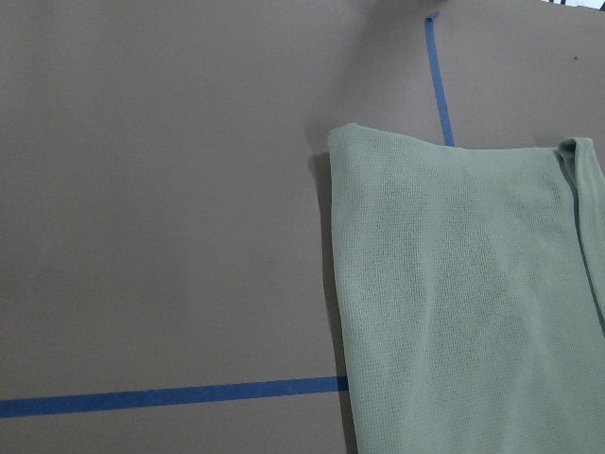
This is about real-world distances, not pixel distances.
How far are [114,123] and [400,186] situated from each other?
0.233 m

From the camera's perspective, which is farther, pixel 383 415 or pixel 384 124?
pixel 384 124

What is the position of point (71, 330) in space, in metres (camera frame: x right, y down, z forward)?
(-0.148, 0.064, 0.280)

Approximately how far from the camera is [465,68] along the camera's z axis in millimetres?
443

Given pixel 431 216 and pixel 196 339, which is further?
pixel 431 216

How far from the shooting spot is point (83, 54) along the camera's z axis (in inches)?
13.56

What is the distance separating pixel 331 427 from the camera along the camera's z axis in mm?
300

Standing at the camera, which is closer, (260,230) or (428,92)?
(260,230)

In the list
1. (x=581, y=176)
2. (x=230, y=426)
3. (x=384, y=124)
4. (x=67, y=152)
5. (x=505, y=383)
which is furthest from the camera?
(x=581, y=176)

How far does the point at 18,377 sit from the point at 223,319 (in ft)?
0.417

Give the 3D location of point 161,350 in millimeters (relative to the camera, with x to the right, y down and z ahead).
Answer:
(-93, 79, 289)

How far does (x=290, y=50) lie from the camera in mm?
396

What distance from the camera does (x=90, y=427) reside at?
0.266m

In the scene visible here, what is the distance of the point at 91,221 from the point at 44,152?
6.2 centimetres

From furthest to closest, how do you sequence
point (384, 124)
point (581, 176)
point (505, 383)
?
point (581, 176), point (384, 124), point (505, 383)

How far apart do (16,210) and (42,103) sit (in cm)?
8.5

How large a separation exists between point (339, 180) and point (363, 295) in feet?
0.313

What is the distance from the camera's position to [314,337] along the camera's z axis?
318mm

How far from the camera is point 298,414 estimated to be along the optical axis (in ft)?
0.974

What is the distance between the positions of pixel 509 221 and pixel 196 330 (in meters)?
0.286

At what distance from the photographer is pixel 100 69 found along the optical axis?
0.344 m

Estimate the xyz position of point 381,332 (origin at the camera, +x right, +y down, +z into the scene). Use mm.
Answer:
(58, 76, 323)

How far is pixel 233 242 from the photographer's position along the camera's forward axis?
0.325 meters
